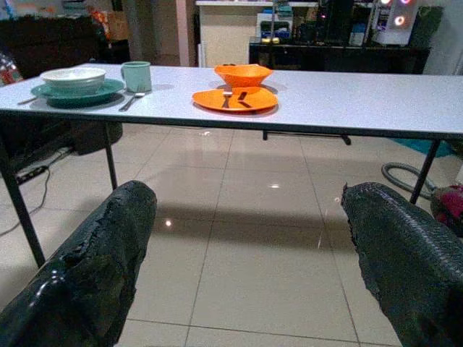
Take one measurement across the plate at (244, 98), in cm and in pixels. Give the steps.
Actual size ≈ 20.8 cm
Endpoints: (195, 102), (276, 97)
Apparent size = sqrt((276 - 195)^2 + (102 - 97)^2) = 81 px
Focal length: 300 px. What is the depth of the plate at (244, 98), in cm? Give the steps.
Depth = focal length * actual size / apparent size = 300 * 20.8 / 81 = 77.0 cm
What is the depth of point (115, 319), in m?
0.07
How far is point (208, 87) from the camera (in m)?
0.88
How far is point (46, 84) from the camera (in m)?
0.75
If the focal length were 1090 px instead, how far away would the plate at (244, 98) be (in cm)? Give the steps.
Depth = focal length * actual size / apparent size = 1090 * 20.8 / 81 = 279.9 cm
